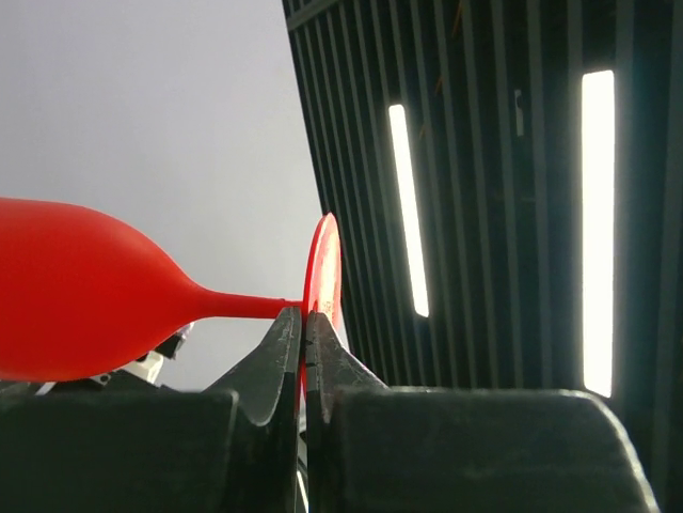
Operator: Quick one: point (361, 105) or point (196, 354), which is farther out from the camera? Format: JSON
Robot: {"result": "point (361, 105)"}
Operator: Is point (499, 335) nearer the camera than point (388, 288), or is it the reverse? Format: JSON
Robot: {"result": "point (499, 335)"}
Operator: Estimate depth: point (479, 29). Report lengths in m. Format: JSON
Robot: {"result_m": 1.88}
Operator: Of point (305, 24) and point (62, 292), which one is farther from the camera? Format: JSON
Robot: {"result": "point (305, 24)"}
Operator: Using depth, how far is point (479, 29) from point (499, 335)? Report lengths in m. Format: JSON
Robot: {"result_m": 1.35}
